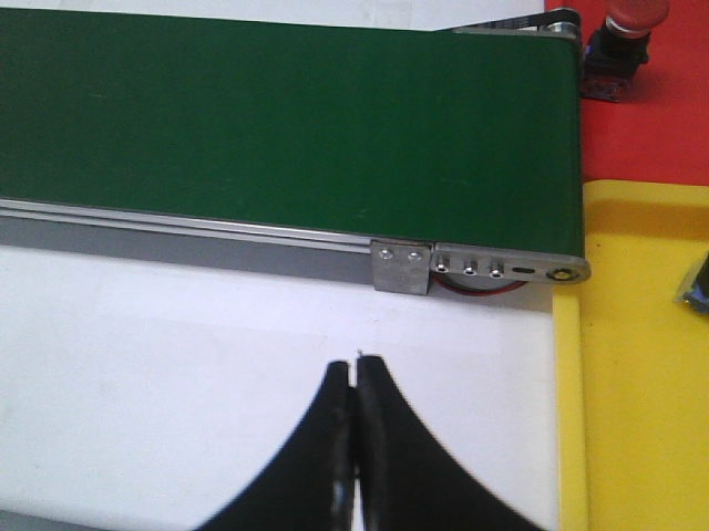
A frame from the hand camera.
Is it the surface at 119,52 or the surface at 646,447 that's farther from the camera?
The surface at 119,52
How much farther into the scene does the surface at 636,170 lie than the surface at 388,481? Answer in centimetres.
~27.7 cm
How far off is the surface at 139,351 from whoever took this picture? Answer in centimetres.
~34.7 cm
distance from camera to the surface at 116,354? Answer in centimetres.
~34.7 cm
how far between the surface at 119,52 and the surface at 139,351
Answer in centimetres.
~19.5 cm
what is distance of the surface at 168,389 to the camera
Answer in centimetres.
~33.5 cm
